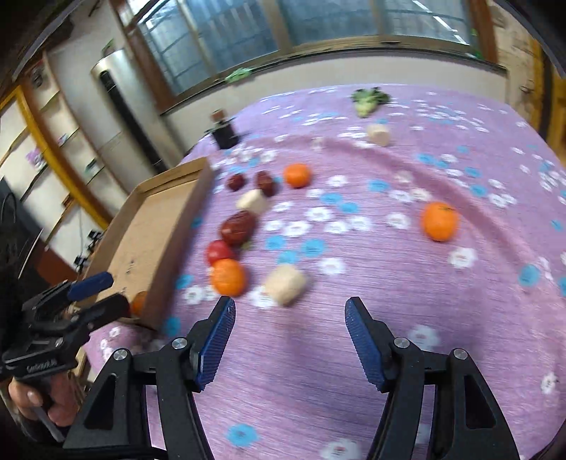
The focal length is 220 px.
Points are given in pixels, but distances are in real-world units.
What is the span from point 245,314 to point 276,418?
0.093m

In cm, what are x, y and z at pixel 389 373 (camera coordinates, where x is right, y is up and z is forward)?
(3.6, -4.7, 6.2)

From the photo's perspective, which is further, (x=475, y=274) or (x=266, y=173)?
(x=266, y=173)

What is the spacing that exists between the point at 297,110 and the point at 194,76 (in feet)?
5.750

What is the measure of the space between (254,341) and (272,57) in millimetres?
1626

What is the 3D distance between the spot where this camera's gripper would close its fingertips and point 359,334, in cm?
4.9

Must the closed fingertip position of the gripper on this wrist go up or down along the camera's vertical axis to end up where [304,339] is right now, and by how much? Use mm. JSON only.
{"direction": "down", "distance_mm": 36}

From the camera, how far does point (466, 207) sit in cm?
15.6

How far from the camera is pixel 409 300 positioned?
146mm

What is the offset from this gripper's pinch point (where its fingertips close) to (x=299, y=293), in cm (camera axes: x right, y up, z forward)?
(0.8, -0.5, 5.0)

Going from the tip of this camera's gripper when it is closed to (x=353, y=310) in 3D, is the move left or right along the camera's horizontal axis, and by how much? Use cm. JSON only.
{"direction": "right", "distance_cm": 3.2}

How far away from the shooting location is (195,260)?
0.246 meters

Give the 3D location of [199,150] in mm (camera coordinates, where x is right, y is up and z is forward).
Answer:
(-215, 225, 462)

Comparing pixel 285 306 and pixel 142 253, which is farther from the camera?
pixel 142 253

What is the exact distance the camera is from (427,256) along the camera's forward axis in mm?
162

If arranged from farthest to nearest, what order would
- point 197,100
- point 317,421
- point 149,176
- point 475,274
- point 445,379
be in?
1. point 149,176
2. point 197,100
3. point 475,274
4. point 317,421
5. point 445,379

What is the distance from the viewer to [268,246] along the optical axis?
22.3 cm

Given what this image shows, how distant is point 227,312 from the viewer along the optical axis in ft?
0.345

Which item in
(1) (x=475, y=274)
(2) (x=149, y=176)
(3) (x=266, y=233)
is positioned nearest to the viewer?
(1) (x=475, y=274)

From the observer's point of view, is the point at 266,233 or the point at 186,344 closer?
the point at 186,344

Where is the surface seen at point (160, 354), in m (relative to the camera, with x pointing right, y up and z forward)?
(-0.049, -0.042, 0.065)

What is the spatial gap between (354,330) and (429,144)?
30.5 centimetres

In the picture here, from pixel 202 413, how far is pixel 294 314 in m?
0.119

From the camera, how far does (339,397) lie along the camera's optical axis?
119 millimetres

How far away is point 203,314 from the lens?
19.4 centimetres

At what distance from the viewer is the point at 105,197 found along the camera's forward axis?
4.916 ft

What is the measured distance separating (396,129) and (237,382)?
1.339 ft
